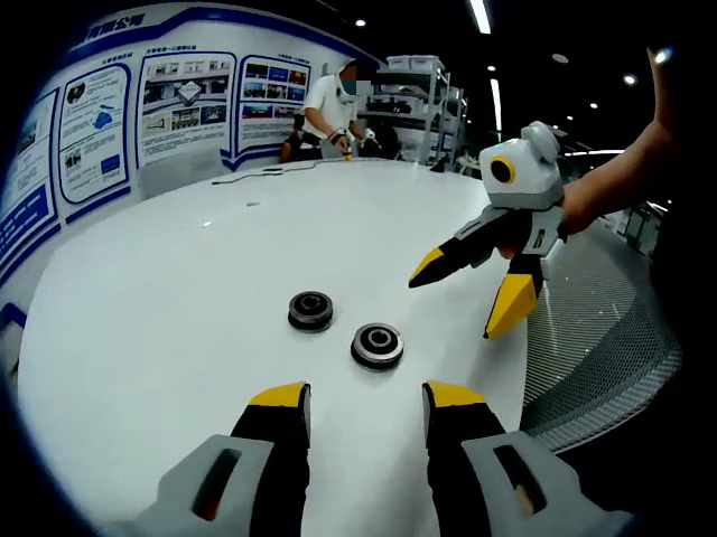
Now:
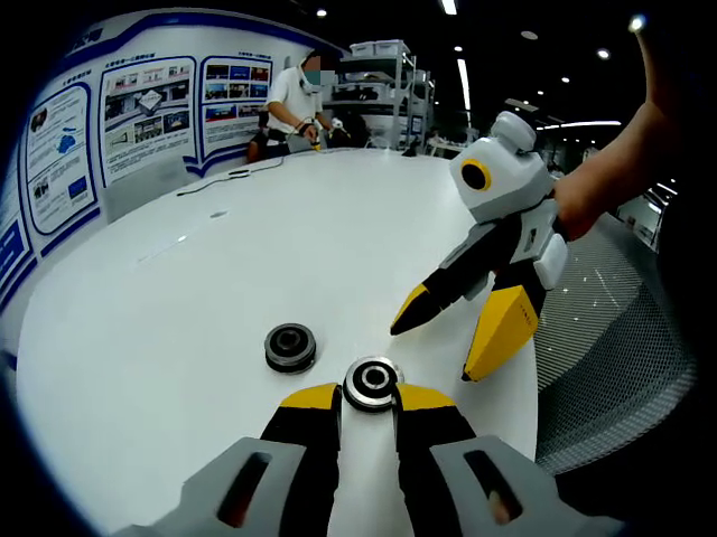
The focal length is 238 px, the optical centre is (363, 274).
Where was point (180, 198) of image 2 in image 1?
[215, 186]
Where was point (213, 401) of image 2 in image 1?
[235, 347]
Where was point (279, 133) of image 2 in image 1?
[313, 137]
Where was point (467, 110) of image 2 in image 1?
[498, 131]
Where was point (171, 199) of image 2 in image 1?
[206, 186]
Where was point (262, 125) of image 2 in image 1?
[297, 128]
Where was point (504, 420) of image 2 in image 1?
[490, 397]
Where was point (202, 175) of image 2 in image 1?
[234, 168]
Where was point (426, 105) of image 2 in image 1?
[457, 123]
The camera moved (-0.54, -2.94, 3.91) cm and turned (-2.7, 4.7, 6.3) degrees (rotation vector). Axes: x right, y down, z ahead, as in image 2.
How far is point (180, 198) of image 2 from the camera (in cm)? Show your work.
Same point in image 1: (215, 186)
Lens distortion: too large to triangulate
Depth ≈ 60.4 cm
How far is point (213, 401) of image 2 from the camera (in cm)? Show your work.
Same point in image 1: (235, 347)
Lens distortion: too large to triangulate
Depth ≈ 14.0 cm
